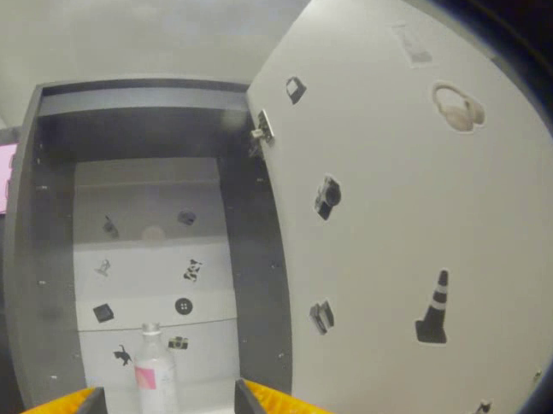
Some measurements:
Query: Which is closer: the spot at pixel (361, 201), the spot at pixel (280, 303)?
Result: the spot at pixel (361, 201)
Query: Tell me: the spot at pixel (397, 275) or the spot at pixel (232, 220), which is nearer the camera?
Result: the spot at pixel (397, 275)
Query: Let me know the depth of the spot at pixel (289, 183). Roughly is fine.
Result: 395 mm
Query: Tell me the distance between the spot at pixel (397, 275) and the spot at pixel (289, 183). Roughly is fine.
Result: 218 mm
